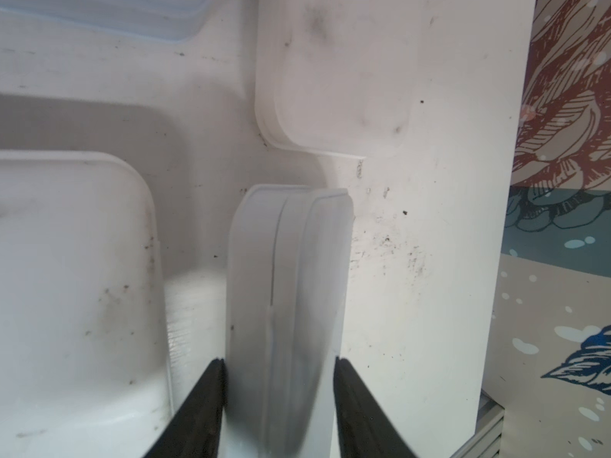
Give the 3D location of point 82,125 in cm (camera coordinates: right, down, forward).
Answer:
(-8.4, -3.6, 8.9)

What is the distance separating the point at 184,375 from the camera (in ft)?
0.44

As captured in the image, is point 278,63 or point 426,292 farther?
point 426,292

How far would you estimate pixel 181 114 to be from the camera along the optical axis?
10.8cm

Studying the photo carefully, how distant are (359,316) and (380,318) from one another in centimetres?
2.4

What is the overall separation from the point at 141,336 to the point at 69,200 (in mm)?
51

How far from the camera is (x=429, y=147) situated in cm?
21.6

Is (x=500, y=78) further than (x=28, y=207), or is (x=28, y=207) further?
(x=500, y=78)

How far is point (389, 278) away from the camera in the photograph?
216 millimetres

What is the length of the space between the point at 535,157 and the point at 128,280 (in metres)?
0.45

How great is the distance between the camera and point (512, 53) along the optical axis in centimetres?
25.9

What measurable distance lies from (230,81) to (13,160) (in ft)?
0.28

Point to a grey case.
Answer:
[285, 277]

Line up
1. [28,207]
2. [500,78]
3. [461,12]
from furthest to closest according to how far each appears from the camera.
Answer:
[500,78] > [461,12] > [28,207]

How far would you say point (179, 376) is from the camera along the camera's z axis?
133mm

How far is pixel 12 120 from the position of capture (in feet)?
0.26

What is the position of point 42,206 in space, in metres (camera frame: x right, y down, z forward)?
(-0.080, -0.006, 0.071)

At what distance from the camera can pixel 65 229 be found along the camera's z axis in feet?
0.24
